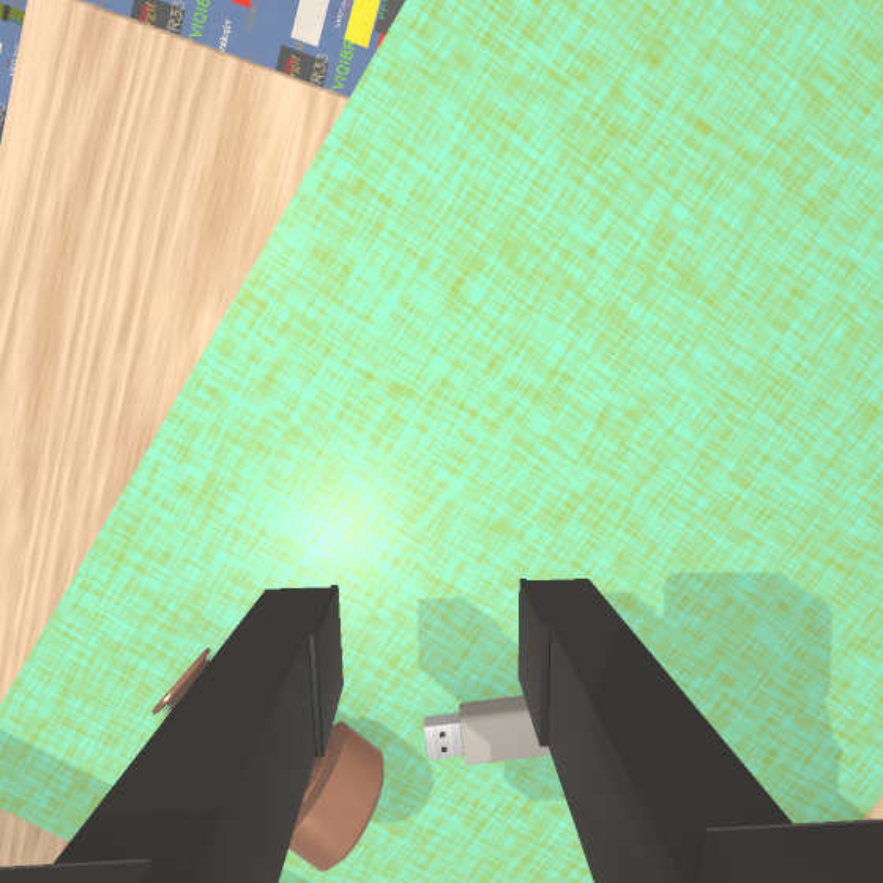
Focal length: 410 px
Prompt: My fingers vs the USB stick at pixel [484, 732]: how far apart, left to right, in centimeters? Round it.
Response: right 2 cm

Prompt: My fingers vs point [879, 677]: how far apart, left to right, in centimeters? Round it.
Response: right 16 cm

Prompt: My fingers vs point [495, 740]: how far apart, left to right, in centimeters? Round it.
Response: right 2 cm

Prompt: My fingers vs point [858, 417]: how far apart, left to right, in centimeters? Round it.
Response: right 14 cm

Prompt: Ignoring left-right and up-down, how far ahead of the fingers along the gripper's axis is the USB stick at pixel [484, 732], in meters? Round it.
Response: around 0.03 m

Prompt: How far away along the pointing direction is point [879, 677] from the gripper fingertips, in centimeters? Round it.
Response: around 4 cm

